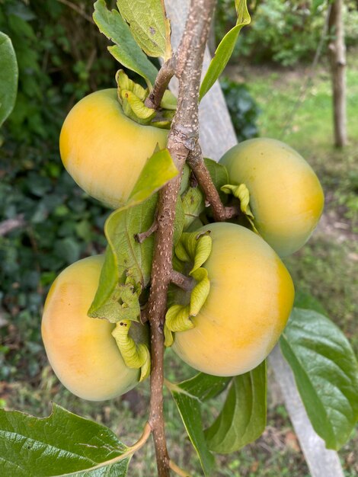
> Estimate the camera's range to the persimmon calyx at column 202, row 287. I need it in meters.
0.344m
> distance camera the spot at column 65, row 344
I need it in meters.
0.362m
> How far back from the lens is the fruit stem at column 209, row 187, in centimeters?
37.5cm
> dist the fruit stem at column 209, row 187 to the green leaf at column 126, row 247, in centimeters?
6.2cm
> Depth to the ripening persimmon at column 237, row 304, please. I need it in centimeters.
34.4cm
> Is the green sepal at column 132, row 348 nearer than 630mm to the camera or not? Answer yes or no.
Yes
